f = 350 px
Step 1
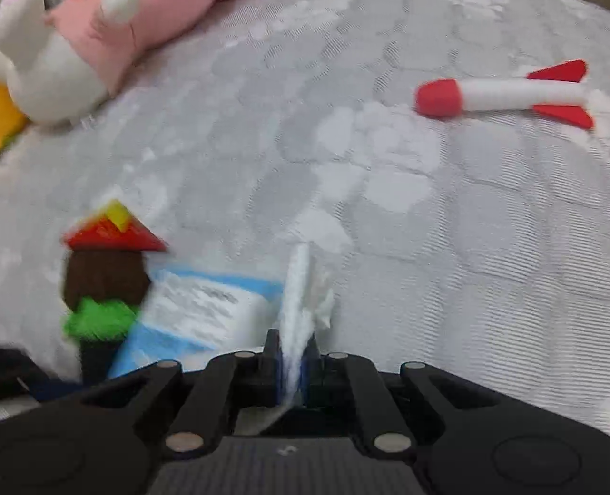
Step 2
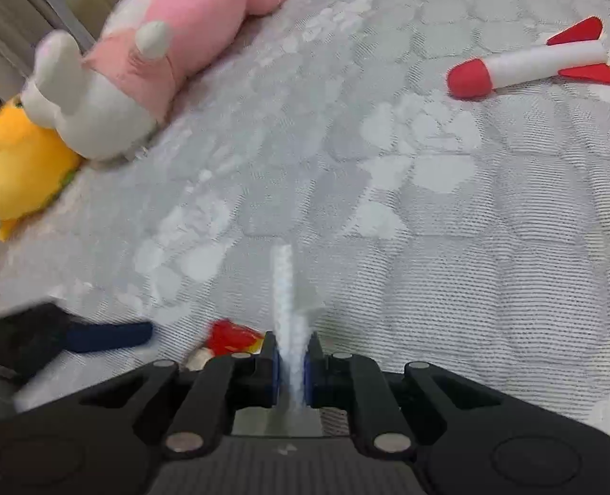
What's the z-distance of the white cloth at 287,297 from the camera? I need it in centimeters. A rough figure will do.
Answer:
13 centimeters
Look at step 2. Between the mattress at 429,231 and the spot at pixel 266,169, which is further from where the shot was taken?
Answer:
The spot at pixel 266,169
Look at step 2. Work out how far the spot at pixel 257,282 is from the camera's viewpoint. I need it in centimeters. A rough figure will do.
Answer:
26 centimeters
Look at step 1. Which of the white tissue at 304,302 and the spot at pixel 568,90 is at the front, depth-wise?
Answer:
The white tissue at 304,302
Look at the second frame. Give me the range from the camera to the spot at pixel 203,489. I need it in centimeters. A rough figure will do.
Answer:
4 centimeters
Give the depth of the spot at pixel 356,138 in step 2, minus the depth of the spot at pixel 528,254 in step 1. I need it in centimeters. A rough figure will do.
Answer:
10 centimeters
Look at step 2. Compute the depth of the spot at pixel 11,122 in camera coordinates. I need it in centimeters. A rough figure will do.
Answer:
43 centimeters
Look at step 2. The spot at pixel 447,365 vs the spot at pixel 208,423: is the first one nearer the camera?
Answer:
No
